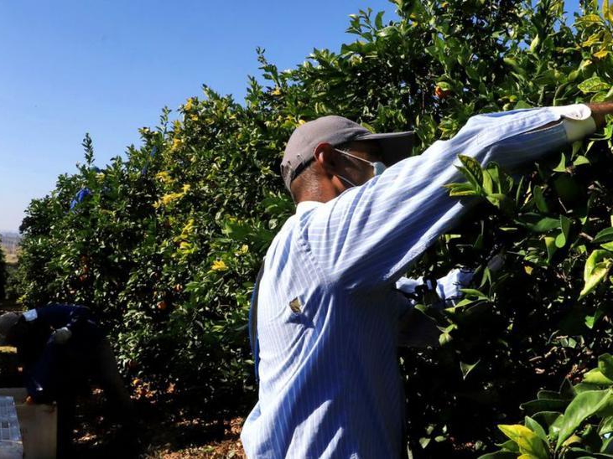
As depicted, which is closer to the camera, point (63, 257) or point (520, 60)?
point (520, 60)

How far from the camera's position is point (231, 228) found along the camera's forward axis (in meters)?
2.70

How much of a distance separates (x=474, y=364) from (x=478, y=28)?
66.0 inches

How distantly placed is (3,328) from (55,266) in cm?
241

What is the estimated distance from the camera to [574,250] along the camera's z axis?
144cm

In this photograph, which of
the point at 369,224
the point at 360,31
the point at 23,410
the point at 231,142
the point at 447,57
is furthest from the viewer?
the point at 23,410

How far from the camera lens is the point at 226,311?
472 cm

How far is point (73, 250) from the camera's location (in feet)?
26.4

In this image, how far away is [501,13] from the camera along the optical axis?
2.76m

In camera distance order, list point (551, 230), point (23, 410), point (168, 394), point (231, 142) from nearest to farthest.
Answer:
point (551, 230) → point (231, 142) → point (23, 410) → point (168, 394)

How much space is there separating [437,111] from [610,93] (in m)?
1.54

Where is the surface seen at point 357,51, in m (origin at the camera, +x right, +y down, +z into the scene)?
(0.23, -0.78, 2.93)

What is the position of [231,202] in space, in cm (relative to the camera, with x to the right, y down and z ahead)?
(-52, -19, 471)

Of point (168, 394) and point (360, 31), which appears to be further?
point (168, 394)

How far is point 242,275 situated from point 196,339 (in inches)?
72.8

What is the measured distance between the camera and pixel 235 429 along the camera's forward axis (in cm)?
611

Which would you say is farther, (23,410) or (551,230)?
(23,410)

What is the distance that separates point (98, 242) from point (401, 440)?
664cm

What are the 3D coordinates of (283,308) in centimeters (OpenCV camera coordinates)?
(-6, 21, 182)

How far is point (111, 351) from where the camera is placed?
6.79 m

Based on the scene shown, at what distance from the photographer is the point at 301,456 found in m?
1.75

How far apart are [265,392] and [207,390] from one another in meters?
4.52

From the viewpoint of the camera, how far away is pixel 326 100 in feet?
10.4
